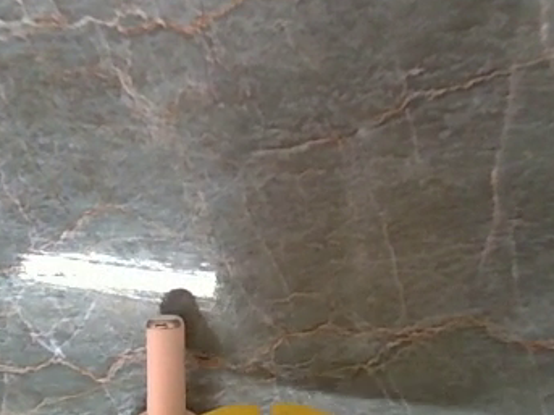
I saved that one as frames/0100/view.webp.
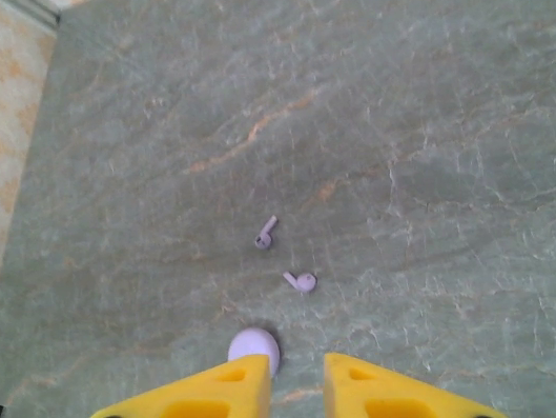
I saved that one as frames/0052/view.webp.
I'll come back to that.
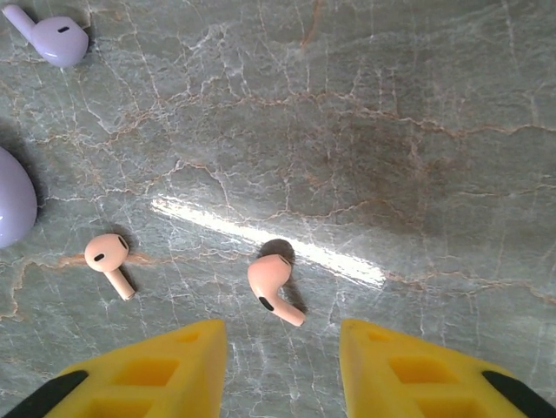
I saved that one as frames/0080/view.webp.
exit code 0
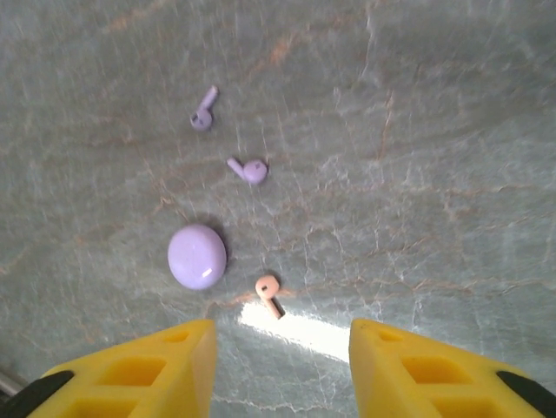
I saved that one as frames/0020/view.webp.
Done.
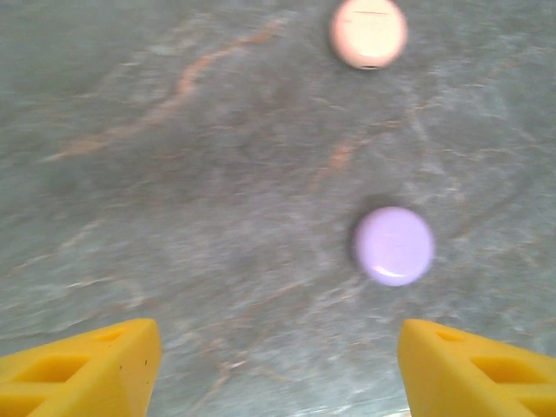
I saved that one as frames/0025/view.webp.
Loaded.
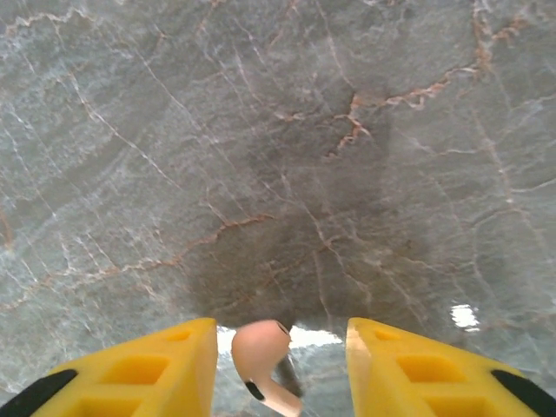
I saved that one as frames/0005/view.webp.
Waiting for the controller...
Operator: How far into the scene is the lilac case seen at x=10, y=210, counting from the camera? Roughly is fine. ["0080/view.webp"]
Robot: 5 inches from the camera.
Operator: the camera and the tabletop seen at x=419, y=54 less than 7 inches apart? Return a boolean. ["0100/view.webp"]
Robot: true
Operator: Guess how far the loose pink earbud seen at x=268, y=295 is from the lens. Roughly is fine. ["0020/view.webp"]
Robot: The depth is 9 inches.
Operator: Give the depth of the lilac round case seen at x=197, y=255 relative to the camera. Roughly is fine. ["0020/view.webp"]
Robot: Depth: 10 inches.
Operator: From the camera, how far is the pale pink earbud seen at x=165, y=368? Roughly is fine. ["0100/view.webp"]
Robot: Looks like 4 inches.
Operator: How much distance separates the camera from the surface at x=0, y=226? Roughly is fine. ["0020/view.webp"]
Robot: Maybe 16 inches.
